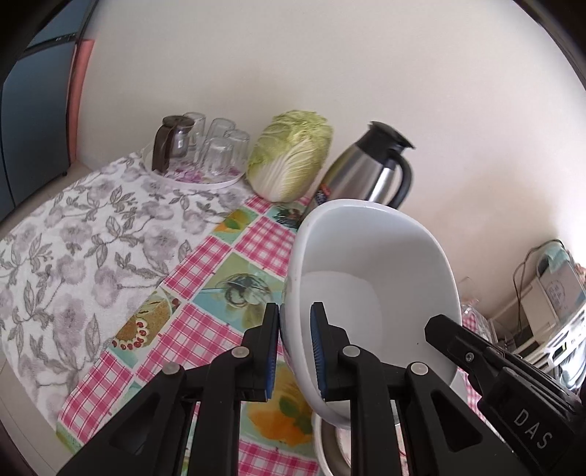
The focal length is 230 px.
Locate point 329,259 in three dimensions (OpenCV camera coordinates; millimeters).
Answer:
(24, 5, 142)

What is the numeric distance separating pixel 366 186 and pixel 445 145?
300 millimetres

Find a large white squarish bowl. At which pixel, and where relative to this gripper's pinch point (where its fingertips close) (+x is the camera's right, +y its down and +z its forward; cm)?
(370, 278), offset (5.6, -1.6, 2.2)

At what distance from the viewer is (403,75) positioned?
1.155 feet

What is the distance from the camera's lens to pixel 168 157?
0.397 metres

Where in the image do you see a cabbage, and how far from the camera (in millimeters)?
(289, 157), 391 millimeters

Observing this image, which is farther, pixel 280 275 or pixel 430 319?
pixel 280 275

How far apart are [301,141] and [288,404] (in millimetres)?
411

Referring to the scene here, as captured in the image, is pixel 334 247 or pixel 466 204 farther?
pixel 466 204

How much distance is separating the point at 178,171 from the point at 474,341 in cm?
51.9

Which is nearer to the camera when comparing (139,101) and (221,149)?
(221,149)

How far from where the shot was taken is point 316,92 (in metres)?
0.443

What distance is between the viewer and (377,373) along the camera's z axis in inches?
2.50

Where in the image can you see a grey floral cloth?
[91,234]

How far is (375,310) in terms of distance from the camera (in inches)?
5.87

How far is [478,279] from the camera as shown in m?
0.581

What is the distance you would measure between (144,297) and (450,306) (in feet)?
1.049

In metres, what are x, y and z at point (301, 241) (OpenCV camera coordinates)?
(0.004, -0.005, 0.099)

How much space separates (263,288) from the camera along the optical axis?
33.8 centimetres

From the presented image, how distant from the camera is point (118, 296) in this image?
0.736ft
